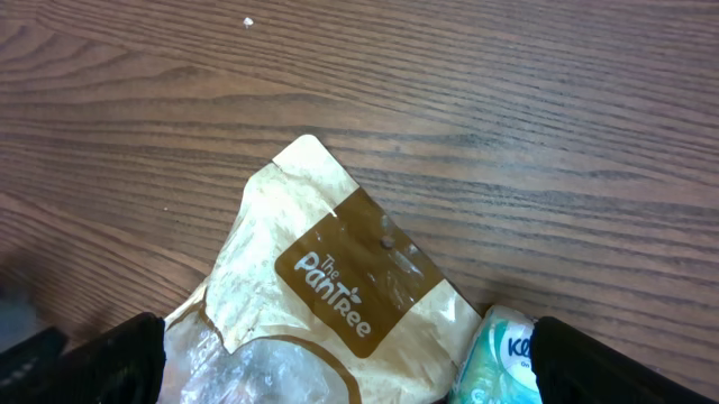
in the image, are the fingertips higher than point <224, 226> No.
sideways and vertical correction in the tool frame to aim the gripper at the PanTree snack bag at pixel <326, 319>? The sideways and vertical offset from the gripper's axis to the PanTree snack bag at pixel <326, 319> is 0.015 m to the left and 0.060 m down.
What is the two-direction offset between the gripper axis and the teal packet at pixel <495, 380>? About 0.066 m to the right and 0.078 m down.
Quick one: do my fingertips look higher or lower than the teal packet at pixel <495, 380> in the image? In the image, the fingertips appear higher than the teal packet at pixel <495, 380>.
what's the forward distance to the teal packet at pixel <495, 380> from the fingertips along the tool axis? It's 0.049 m.
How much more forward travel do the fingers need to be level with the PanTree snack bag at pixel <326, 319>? 0.071 m from the fingertips.
